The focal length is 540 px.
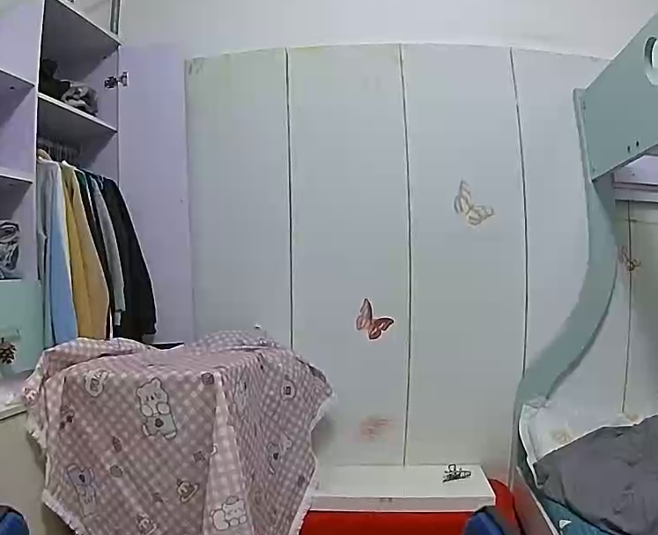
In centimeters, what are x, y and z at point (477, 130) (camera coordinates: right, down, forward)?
(50.3, -46.4, 175.6)

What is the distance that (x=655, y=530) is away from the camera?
3.107 ft

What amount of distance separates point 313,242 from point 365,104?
1.661 feet

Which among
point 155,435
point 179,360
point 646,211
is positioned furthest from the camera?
point 646,211

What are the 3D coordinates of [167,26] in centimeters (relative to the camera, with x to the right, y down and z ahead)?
(-57.9, -95.6, 191.4)

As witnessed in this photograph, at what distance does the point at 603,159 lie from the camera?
60.59 inches

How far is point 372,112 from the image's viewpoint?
179.9cm

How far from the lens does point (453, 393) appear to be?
5.703 feet

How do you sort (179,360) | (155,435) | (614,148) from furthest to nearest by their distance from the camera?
(614,148), (179,360), (155,435)

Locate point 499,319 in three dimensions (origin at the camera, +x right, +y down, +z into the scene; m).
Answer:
(0.559, 0.154, 1.730)

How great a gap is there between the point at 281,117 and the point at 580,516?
4.970ft

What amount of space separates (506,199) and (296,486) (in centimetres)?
111.7

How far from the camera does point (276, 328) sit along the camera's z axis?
5.942 feet

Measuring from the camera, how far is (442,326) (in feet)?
5.747

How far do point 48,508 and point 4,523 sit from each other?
4.108 feet

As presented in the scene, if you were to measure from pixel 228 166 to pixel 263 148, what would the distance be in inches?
5.33

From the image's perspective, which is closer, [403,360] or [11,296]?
[11,296]

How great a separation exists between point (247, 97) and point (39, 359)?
112.4cm

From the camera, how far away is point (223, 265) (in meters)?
1.835

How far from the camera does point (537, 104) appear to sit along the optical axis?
1.734 m

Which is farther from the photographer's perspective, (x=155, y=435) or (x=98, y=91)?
(x=98, y=91)

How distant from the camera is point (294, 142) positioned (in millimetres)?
1826
